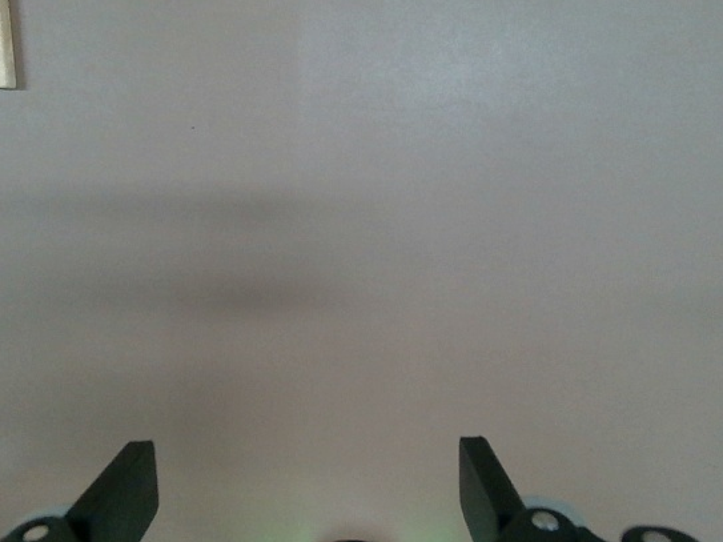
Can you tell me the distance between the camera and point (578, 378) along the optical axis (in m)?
0.62

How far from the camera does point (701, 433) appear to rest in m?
0.64

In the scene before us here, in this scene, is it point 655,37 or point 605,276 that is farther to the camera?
point 605,276

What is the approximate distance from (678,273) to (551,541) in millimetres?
584

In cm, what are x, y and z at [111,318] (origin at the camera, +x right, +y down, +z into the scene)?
(-29.2, 5.6, 59.0)

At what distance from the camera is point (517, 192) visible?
1.829ft

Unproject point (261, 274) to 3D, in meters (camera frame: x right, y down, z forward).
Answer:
(-0.113, 0.004, 0.578)

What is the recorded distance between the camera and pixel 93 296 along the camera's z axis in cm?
58.2

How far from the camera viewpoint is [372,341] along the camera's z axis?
603mm

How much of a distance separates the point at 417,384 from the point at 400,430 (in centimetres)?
6.6

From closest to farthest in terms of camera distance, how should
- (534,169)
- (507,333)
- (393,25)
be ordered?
(393,25), (534,169), (507,333)

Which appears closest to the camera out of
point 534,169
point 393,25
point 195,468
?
point 393,25

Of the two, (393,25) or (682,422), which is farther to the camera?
(682,422)

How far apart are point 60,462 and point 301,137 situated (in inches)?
20.08

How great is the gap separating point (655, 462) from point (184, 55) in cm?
72.8

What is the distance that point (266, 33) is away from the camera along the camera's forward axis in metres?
0.51

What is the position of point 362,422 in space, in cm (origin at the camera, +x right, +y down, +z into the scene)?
(0.1, 18.4, 63.3)

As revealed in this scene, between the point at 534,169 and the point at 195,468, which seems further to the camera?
the point at 195,468

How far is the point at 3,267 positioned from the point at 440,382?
0.52 m

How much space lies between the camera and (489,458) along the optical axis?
0.442 ft

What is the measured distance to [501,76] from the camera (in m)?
0.52

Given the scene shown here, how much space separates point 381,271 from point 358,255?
31 millimetres

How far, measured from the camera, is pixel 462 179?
552 millimetres
